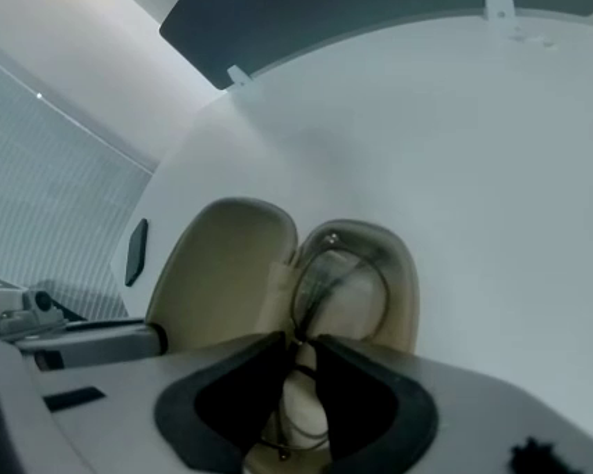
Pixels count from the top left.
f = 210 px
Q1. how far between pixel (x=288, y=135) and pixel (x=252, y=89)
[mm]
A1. 270

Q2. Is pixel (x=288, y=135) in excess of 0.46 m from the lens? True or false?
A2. False.

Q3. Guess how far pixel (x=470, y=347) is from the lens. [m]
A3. 0.083

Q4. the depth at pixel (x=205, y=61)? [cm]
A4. 40.8

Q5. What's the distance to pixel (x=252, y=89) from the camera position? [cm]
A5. 40.1

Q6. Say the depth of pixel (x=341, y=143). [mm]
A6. 188

